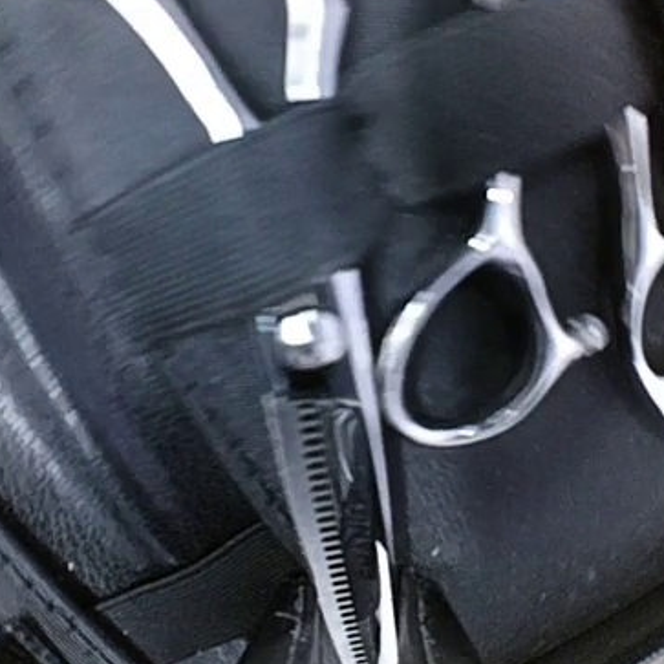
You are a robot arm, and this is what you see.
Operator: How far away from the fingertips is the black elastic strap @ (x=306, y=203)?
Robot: The black elastic strap @ (x=306, y=203) lies roughly 0.067 m from the fingertips.
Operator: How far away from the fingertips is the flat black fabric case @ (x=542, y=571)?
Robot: The flat black fabric case @ (x=542, y=571) lies roughly 0.034 m from the fingertips.
